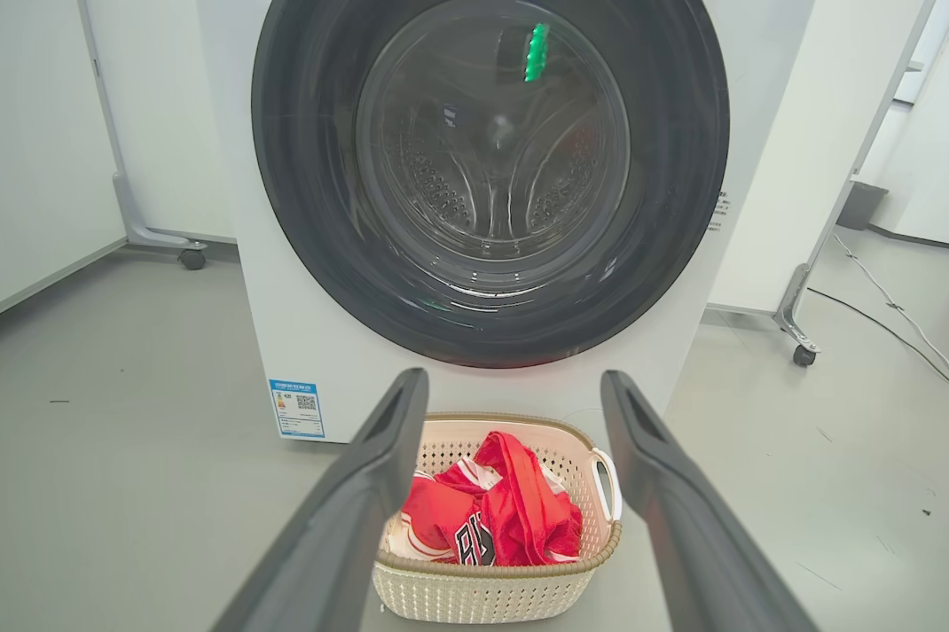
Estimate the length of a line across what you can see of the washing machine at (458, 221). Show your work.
True size ≈ 60.4 cm
Edge pixels: (234, 221), (733, 221)
Apparent size = 733 − 234 = 499 px
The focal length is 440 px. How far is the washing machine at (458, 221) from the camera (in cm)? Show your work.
Depth = focal length × true size ÷ apparent size = 440 × 60.4 ÷ 499 = 53.3 cm
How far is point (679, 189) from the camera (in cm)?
47.3
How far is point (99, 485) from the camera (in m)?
0.53
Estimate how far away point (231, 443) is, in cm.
62.9
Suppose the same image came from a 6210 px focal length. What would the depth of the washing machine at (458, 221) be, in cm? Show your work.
Depth = focal length × true size ÷ apparent size = 6210 × 60.4 ÷ 499 = 751.7 cm
